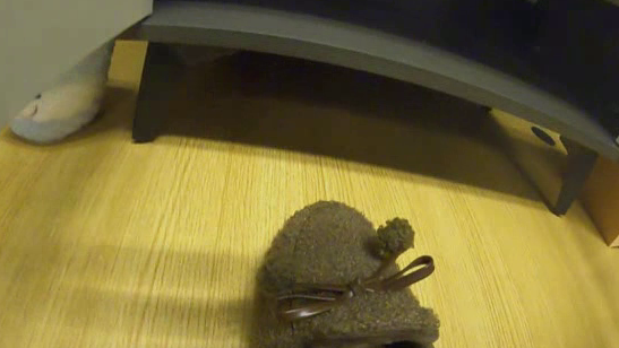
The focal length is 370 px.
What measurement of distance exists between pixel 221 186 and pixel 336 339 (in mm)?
158

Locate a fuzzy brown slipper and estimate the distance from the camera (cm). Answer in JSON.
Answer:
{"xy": [345, 307], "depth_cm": 16.4}

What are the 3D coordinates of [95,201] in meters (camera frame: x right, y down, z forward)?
(-0.149, 0.018, 0.222)

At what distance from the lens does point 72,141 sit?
0.865 feet

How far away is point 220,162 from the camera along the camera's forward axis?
28.7 cm

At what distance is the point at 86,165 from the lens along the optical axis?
24.7 centimetres

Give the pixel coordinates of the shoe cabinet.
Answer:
(371,54)

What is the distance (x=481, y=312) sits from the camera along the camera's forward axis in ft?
0.774

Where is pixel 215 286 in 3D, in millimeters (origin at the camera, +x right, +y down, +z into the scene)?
(-55, 75, 199)

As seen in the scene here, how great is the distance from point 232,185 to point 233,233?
0.165 feet

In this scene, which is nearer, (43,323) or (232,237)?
(43,323)

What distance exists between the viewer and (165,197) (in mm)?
243

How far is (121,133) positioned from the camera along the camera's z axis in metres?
0.285

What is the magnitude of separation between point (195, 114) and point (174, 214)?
13.9 cm

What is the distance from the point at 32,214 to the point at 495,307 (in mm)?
358

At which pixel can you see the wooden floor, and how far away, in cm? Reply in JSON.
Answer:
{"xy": [44, 286], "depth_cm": 16.2}

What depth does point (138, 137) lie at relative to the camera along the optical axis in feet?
0.910

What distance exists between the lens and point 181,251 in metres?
0.212

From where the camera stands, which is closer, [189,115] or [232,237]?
[232,237]

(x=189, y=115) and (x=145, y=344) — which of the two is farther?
(x=189, y=115)
